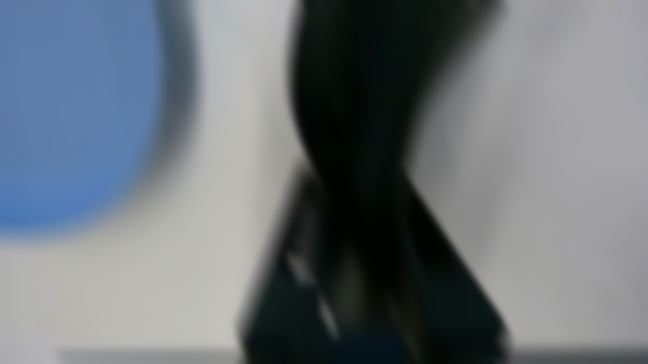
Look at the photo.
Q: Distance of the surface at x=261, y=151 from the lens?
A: approx. 174 mm
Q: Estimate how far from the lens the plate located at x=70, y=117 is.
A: approx. 169 mm
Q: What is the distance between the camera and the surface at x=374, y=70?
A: approx. 73 mm
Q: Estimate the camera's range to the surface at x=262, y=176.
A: approx. 179 mm
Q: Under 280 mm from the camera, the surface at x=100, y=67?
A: yes
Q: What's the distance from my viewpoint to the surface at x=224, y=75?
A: approx. 160 mm
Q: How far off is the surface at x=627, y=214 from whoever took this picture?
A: approx. 171 mm
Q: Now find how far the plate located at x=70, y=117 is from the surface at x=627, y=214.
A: approx. 297 mm
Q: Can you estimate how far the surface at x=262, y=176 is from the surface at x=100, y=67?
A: approx. 94 mm
